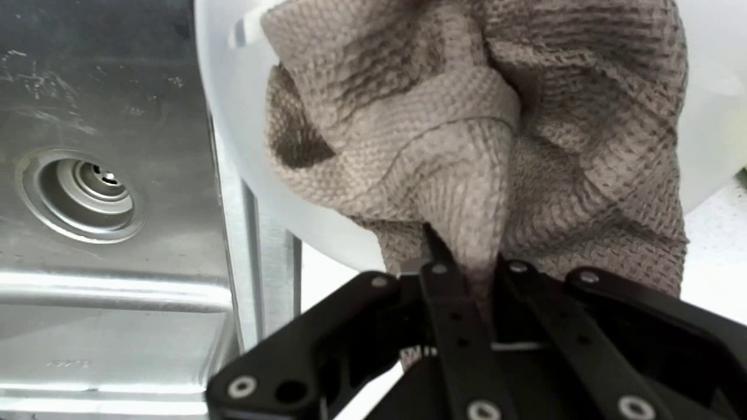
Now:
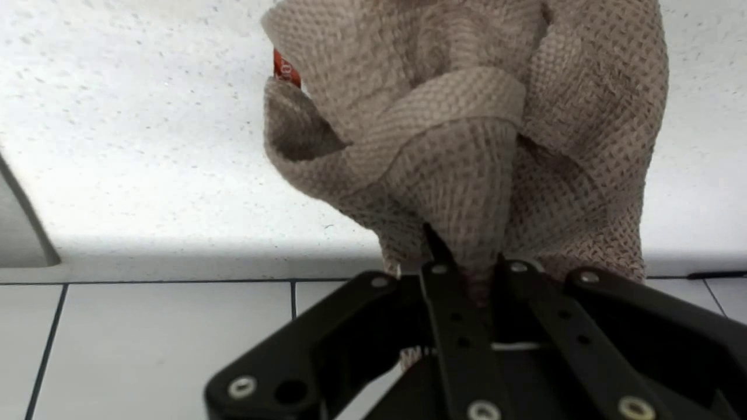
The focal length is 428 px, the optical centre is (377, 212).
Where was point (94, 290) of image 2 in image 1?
out of view
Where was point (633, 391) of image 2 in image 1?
on the gripper
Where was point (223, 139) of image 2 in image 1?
hidden
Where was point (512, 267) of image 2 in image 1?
on the gripper
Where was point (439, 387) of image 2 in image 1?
on the gripper
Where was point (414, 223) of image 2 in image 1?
moved
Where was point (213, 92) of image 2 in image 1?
hidden
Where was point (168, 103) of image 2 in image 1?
hidden
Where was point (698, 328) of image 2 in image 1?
on the gripper
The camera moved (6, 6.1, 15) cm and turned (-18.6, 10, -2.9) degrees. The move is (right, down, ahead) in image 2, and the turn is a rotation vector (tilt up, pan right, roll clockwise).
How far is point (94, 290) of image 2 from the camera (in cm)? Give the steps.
Match in image 1: out of view, so can't triangulate
Depth ≈ 38.3 cm
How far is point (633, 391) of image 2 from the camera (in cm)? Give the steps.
Match in image 1: it moves with the camera, so can't triangulate
Depth ≈ 7.2 cm
